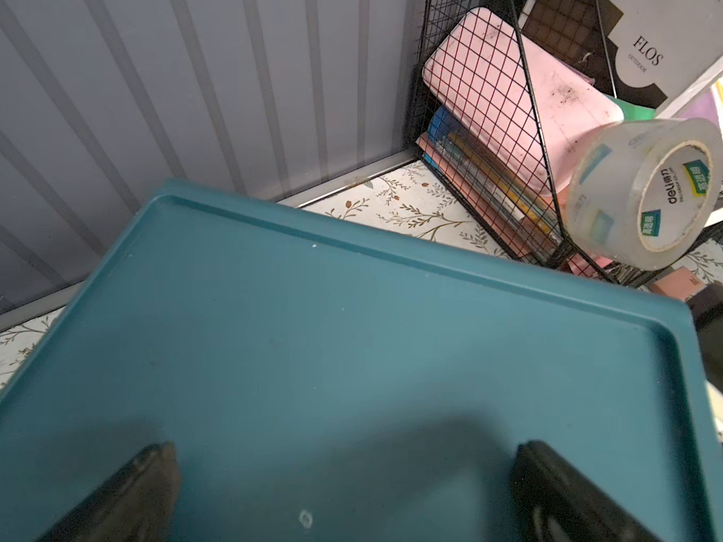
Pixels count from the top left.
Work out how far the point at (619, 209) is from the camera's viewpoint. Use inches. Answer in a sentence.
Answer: The point at (619, 209) sits 11.0 in from the camera.
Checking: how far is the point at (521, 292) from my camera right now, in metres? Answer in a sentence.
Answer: The distance from the camera to the point at (521, 292) is 0.127 m.
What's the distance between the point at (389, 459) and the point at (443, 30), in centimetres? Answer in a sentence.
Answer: From the point at (389, 459) to the point at (443, 30) it is 43.0 cm.
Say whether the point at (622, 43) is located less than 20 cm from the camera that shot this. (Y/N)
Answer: N.
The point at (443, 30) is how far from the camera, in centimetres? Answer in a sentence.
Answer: Seen from the camera, the point at (443, 30) lies at a depth of 39.6 cm.
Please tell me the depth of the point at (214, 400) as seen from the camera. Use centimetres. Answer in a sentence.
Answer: Measured from the camera, the point at (214, 400) is 10.5 cm away.
